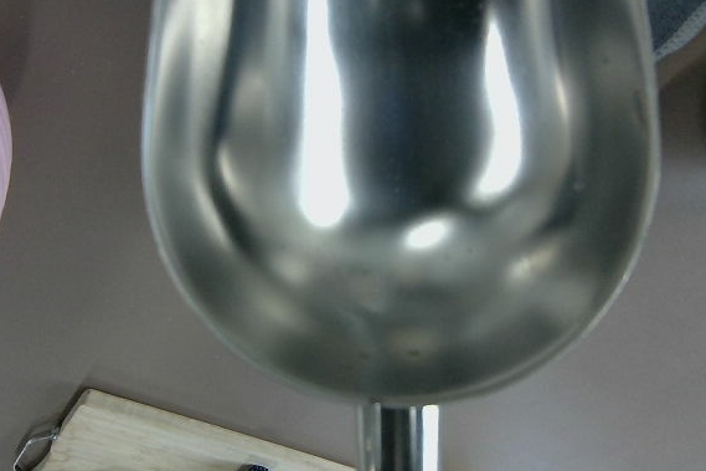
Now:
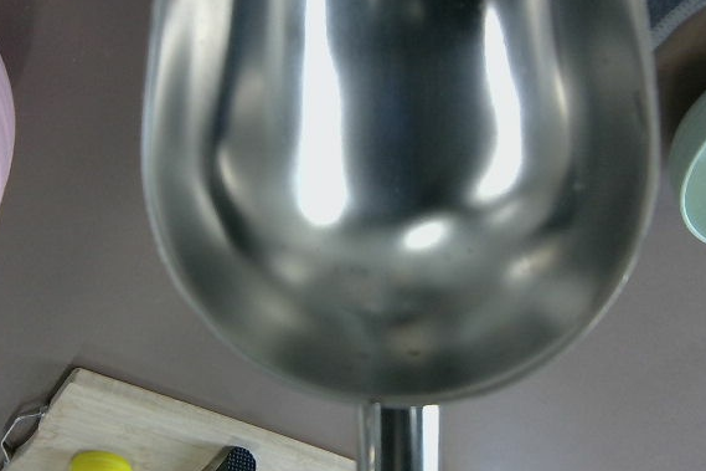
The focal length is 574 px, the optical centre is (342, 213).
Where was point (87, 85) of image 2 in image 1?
[88, 97]
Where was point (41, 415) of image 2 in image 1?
[53, 438]
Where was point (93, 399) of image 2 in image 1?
[106, 421]
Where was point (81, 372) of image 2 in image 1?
[92, 393]
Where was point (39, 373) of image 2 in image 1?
[49, 395]
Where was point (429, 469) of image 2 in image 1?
on the gripper
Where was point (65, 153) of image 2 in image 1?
[67, 169]
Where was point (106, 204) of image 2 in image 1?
[112, 221]
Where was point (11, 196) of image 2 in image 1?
[13, 216]
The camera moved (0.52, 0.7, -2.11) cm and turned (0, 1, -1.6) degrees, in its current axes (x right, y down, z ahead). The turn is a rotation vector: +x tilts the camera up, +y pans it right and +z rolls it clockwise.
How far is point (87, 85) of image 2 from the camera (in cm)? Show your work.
Same point in image 1: (88, 97)
Lens distortion: small
Corrected for the turn = (88, 97) rotated by (0, -1, 1.6) degrees = (79, 89)
Parallax in x = 79 - 87 = -8 px, too small to triangulate
Depth by eye ≈ 34.4 cm
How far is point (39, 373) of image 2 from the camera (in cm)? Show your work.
Same point in image 1: (49, 395)
Lens distortion: small
Corrected for the turn = (49, 395) rotated by (0, -1, 1.6) degrees = (31, 388)
Parallax in y = 388 - 373 = 15 px
Pixels from centre = 388 - 213 = 175 px
Depth = (focal length · move down - pixels from centre · move ahead) / parallax = (574 · 0.7 - 175 · (-2.11)) / 15 = (401.8 - (-369.25)) / 15 = 771.05 / 15 = 51.4 cm
